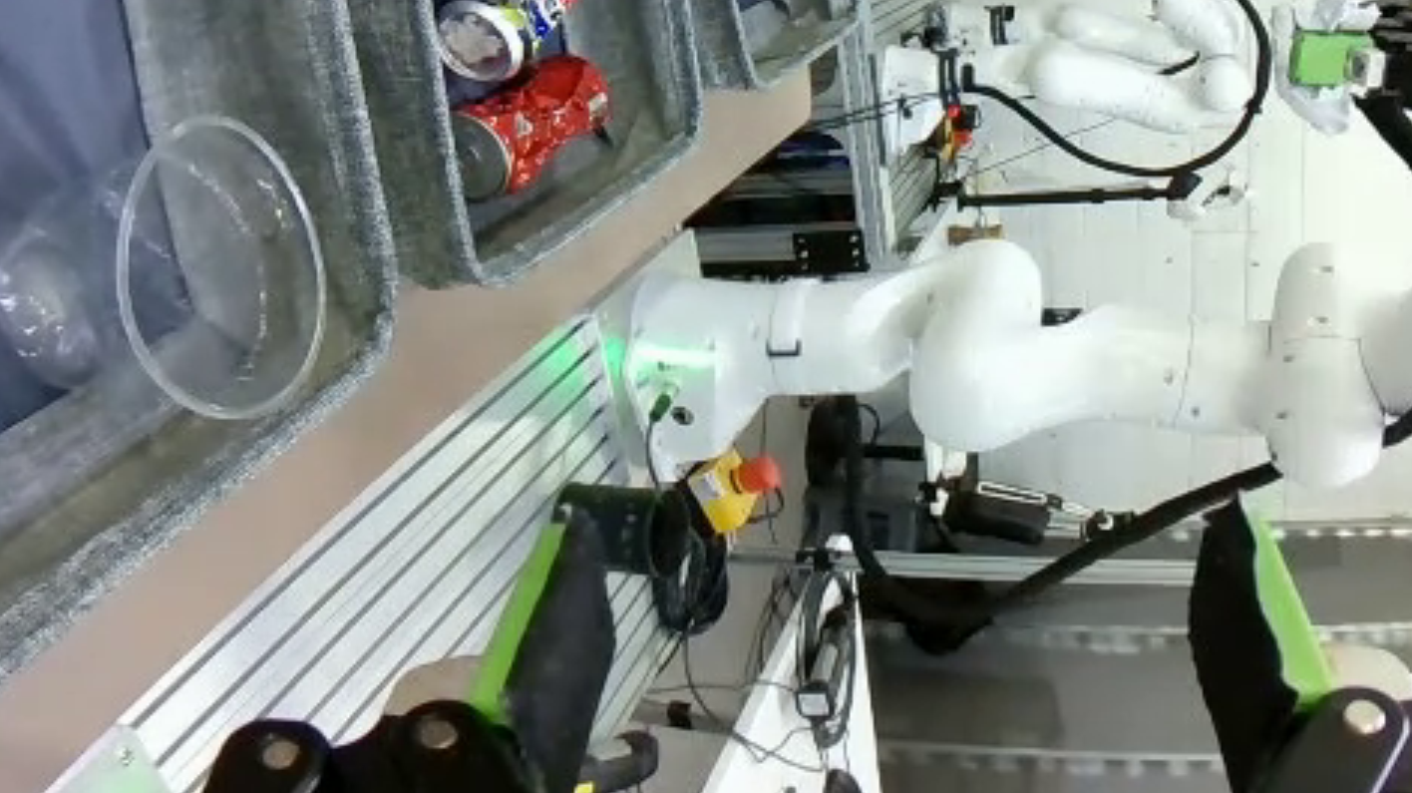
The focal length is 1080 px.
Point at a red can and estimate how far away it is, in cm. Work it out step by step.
Position in the image: (519, 124)
Edge pixels: (507, 87), (549, 163)
Apparent span = √((549 − 507)² + (163 − 87)²) = 87 px
Physical span ≈ 4.8 cm
Distance from the camera = focal length × physical span ÷ apparent span = 1080 × 4.8 ÷ 87 = 59.6 cm
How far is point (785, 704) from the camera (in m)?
1.162
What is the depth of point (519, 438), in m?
0.882
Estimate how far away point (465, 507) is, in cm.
80.2
